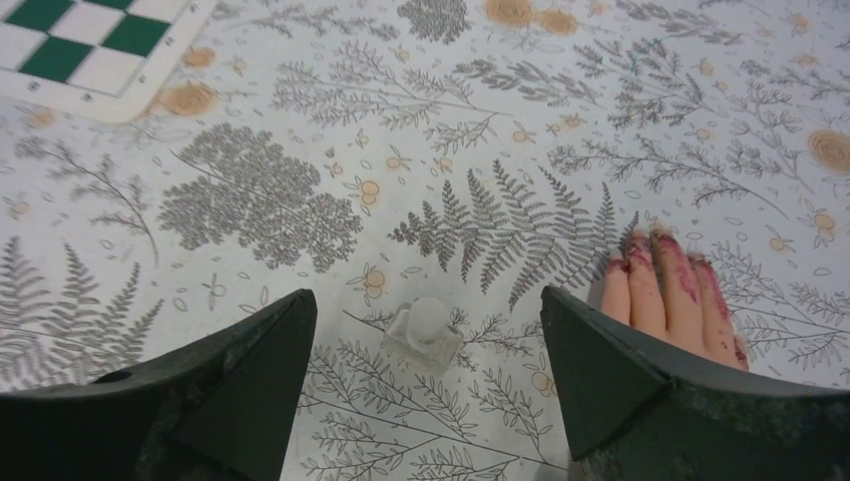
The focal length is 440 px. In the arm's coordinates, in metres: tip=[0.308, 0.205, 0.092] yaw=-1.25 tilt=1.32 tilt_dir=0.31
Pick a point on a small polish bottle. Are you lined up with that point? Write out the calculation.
Small polish bottle: at (432, 355)
Spot straight below the gripper: (419, 351)
Offset right in the picture ≈ 0.007 m
Offset up in the picture ≈ -0.002 m
Picture right, in the arm's axes = (cos(yaw), sin(yaw)) = (cos(-1.25), sin(-1.25)) = (0.315, -0.949)
Picture up, in the arm's axes = (-sin(yaw), cos(yaw)) = (0.949, 0.315)
Move = offset right × picture right + offset up × picture up = 0.007 × (0.315, -0.949) + (-0.002) × (0.949, 0.315) = (0.000, -0.007) m
Target = tip + move = (0.308, 0.205) + (0.000, -0.007) = (0.308, 0.198) m
Length of the move = √(0.000² + (-0.007)²) = 0.007 m
Lined up (within 0.02 m)? 0.007 < 0.02, so yes
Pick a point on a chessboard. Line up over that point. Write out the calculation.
Chessboard: at (92, 52)
Spot straight below the gripper: (419, 351)
Offset right in the picture ≈ -0.232 m
Offset up in the picture ≈ 0.203 m
Picture right, in the arm's axes = (cos(yaw), sin(yaw)) = (cos(-1.25), sin(-1.25)) = (0.315, -0.949)
Picture up, in the arm's axes = (-sin(yaw), cos(yaw)) = (0.949, 0.315)
Move = offset right × picture right + offset up × picture up = -0.232 × (0.315, -0.949) + 0.203 × (0.949, 0.315) = (0.120, 0.284) m
Target = tip + move = (0.308, 0.205) + (0.120, 0.284) = (0.428, 0.489) m
Length of the move = √(0.120² + 0.284²) = 0.308 m
Lined up before the move (within 0.02 m)? 0.308 ≥ 0.02, so no
